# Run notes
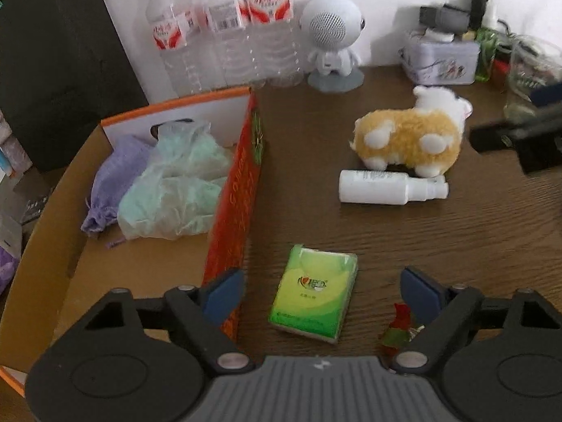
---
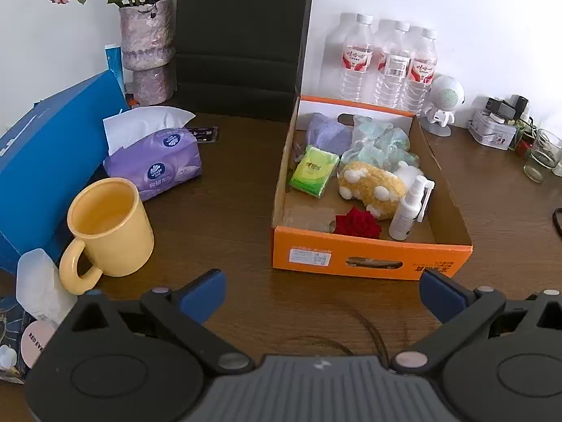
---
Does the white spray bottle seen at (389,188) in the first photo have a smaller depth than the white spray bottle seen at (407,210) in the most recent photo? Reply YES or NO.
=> YES
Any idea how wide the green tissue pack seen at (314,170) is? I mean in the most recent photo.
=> 50 millimetres
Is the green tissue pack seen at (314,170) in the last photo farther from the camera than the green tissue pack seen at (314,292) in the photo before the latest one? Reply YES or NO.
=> YES
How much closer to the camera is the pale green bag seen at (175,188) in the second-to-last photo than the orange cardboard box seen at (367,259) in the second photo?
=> 73 millimetres
